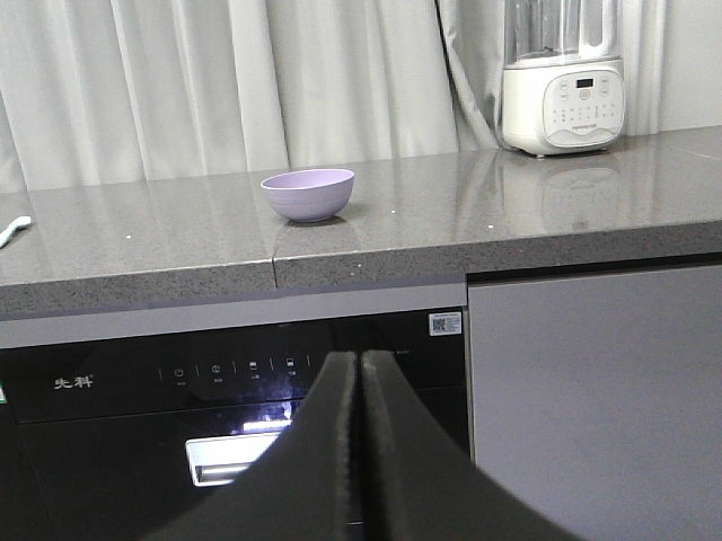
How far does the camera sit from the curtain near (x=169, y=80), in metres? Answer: Roughly 1.222m from the viewpoint.
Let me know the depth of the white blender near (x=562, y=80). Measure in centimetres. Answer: Roughly 99.6cm.
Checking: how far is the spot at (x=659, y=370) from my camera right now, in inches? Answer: 28.1in or so.
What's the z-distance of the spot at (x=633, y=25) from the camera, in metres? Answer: 1.141m from the camera.
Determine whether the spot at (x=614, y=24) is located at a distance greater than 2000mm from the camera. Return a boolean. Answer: false
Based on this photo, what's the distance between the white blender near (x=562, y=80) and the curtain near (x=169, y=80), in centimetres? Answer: Roughly 80.2cm.
